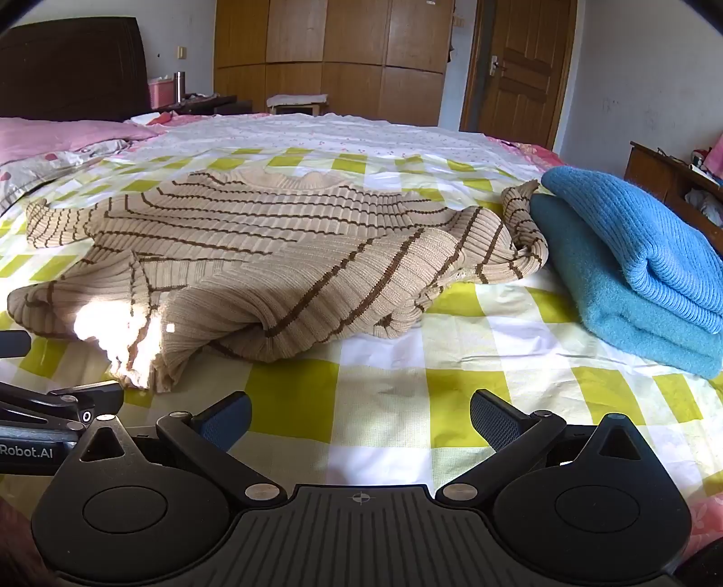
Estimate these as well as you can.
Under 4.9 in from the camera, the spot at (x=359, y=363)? no
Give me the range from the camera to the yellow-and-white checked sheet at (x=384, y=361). 8.7 in
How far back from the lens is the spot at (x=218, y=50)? 70.4 in
